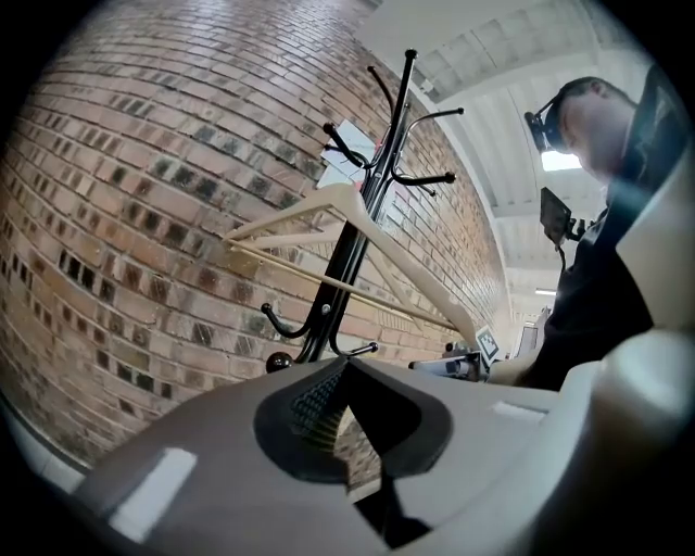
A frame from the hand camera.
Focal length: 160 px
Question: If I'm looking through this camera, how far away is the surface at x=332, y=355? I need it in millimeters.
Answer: Approximately 468mm

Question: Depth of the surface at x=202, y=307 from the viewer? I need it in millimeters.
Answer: Approximately 283mm

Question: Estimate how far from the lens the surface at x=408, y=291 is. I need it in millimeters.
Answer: Approximately 646mm

